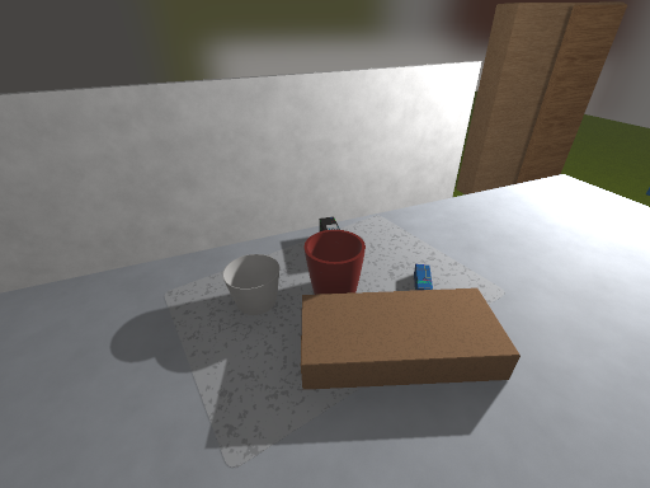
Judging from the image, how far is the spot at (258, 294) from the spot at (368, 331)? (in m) 0.135 meters.
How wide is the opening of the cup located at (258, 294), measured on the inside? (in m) 0.067 meters.
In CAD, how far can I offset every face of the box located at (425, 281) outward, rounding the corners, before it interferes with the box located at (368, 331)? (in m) 0.021 meters.
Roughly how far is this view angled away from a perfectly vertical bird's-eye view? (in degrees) 56 degrees.
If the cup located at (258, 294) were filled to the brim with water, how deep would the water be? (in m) 0.049 meters.
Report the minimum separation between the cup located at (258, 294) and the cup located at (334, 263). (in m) 0.034 meters.
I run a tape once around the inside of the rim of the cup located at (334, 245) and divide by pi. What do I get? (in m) 0.067 meters.
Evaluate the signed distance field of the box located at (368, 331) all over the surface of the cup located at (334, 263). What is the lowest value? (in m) 0.014 meters.
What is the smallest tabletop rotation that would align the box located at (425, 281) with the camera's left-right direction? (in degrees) 80 degrees.
